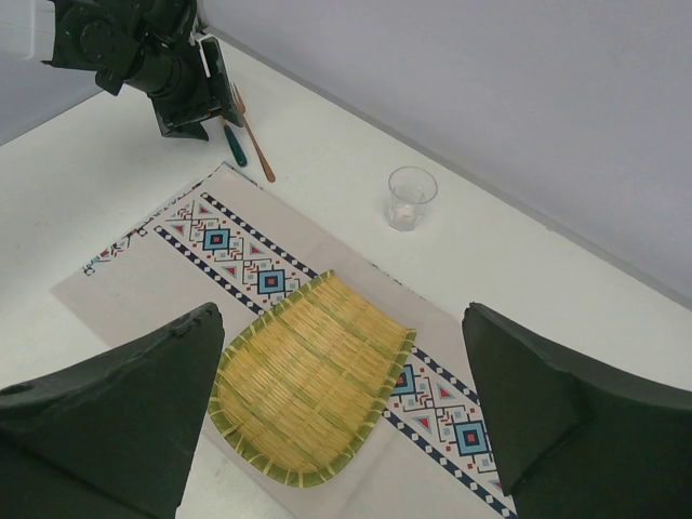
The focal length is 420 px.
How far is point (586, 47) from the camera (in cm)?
45.5
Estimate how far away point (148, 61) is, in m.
0.437
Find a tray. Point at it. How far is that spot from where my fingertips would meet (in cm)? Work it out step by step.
Where the fingertips would meet: pixel (343, 312), depth ≈ 14.9 cm
Tray: pixel (308, 380), depth ≈ 45.6 cm
Forward = object depth - fingertip depth = 45.6 - 14.9 = 30.7 cm
Right of the fingertips ≈ -4.1 cm
Down from the fingertips ≈ 11.0 cm
Total distance = √(forward² + right² + down²) = √(30.7² + (-4.1)² + 11.0²) = 32.9 cm
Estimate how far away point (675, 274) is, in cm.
56.5
